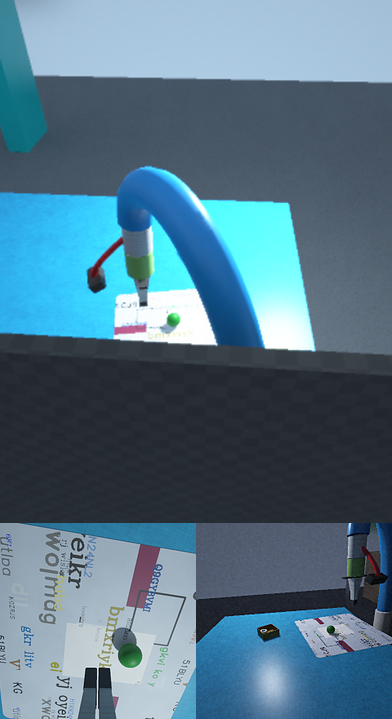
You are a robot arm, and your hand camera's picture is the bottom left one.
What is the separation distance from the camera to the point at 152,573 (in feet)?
0.806

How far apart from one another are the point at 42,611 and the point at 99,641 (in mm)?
106

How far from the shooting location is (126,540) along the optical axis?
230mm

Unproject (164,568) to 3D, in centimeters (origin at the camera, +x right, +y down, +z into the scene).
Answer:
(9.5, -7.4, 24.3)

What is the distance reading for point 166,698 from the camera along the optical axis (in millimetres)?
347

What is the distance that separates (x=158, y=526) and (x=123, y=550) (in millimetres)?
53

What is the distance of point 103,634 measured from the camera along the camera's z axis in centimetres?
28.8

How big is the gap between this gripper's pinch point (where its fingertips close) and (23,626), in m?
0.204

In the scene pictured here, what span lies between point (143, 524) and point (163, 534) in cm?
3.0

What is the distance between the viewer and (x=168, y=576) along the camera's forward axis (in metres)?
0.248

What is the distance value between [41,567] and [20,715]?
1.053 feet

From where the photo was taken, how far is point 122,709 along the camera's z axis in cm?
36.2

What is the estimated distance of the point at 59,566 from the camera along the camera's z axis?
0.244 m

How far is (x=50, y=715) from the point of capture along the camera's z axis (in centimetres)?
37.1

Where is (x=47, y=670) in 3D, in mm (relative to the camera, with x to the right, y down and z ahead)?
(-95, 93, 321)

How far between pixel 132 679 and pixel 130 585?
18.3 centimetres

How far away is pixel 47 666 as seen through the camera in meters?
0.317

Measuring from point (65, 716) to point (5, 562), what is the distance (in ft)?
1.062

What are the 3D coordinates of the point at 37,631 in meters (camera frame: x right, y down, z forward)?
(-0.101, 0.018, 0.287)
